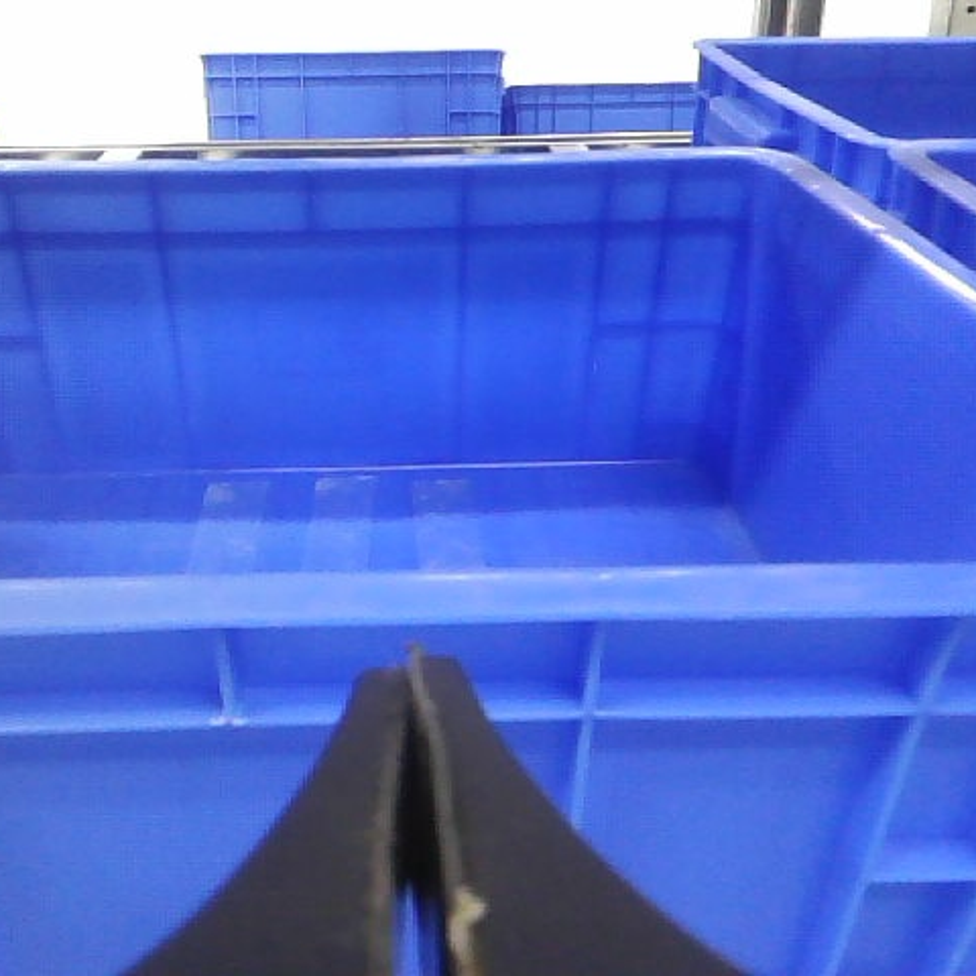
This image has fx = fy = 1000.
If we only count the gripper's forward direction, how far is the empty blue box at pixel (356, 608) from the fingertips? Approx. 0.06 metres.
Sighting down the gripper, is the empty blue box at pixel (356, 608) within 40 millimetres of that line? yes
